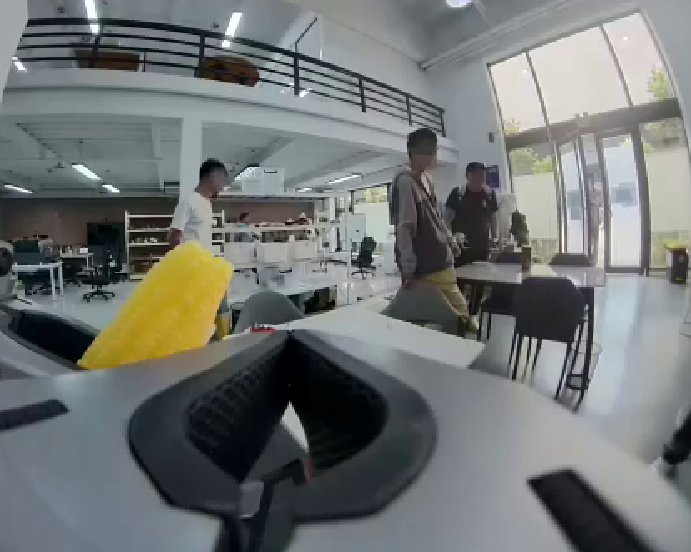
lens-to-point (207, 5) distance:
2.63 m
measured depth of point (105, 109):
1.38 m
the cob depth estimate:
0.12 m
